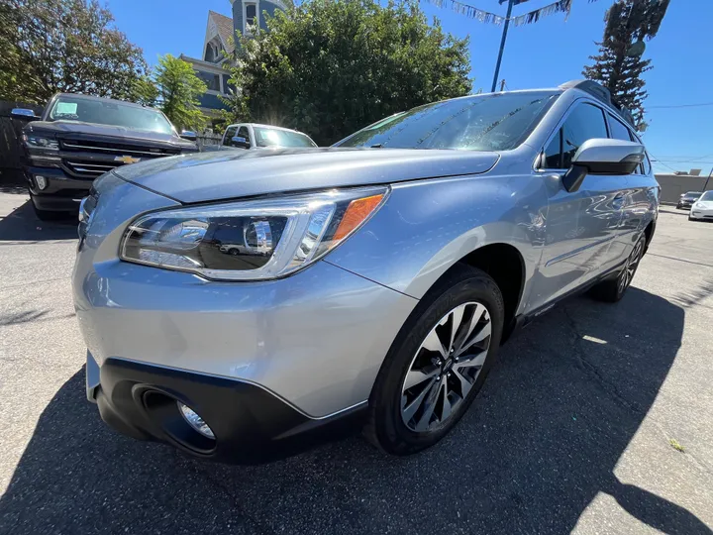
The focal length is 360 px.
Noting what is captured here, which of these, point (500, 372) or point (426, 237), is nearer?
point (426, 237)

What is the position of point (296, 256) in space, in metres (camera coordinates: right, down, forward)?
(-0.17, -0.03, 1.02)

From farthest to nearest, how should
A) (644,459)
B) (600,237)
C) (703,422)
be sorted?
(600,237) → (703,422) → (644,459)

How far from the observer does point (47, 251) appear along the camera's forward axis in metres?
3.94

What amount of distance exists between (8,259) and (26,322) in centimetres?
176

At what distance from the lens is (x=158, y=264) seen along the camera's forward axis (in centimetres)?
106

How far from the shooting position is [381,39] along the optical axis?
11.8 metres

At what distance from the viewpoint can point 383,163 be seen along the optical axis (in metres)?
1.31

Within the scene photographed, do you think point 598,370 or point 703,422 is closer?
point 703,422

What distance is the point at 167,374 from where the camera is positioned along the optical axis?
1.01 meters

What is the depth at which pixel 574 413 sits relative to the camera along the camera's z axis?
1.99m

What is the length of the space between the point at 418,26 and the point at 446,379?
14.6 metres

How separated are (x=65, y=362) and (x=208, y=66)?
1110 inches

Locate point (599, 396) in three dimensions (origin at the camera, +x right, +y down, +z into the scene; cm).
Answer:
(145, 77, 216)

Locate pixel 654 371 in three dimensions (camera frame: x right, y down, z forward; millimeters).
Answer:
(2073, 721, 2521)

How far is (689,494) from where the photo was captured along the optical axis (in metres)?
1.53

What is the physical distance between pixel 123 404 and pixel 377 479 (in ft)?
3.23

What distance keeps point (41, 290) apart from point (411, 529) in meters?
3.30

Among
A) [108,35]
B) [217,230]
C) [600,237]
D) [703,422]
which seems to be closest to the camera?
[217,230]

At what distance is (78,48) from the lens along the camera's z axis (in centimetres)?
1265

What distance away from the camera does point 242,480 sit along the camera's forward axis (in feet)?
4.62

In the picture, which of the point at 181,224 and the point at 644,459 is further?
the point at 644,459

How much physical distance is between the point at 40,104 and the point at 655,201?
18.0 metres
